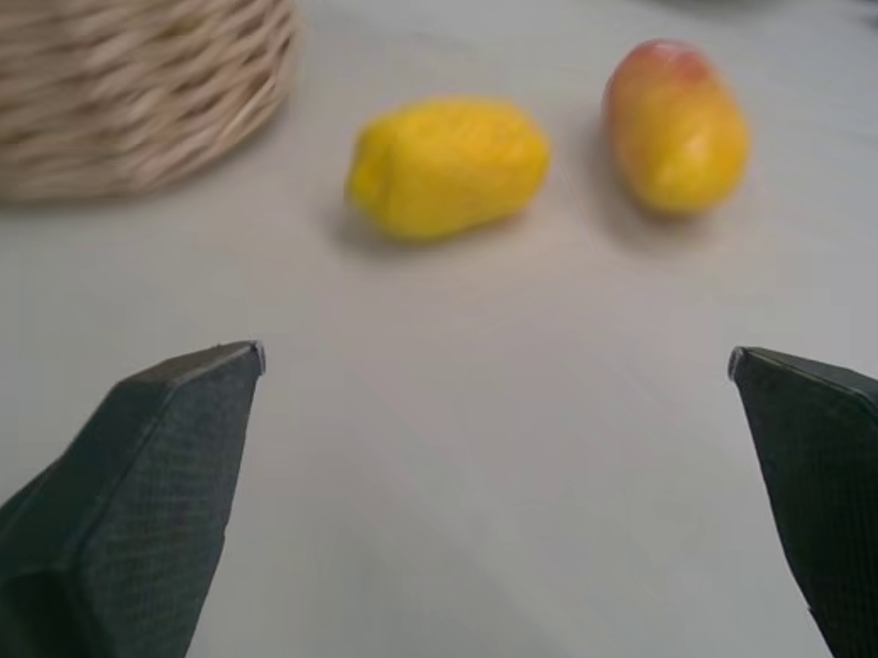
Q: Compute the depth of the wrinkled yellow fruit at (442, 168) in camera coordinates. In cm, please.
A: About 22.7 cm
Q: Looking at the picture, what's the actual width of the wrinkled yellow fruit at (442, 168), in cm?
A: About 4.5 cm
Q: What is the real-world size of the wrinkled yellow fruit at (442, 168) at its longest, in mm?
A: About 76 mm
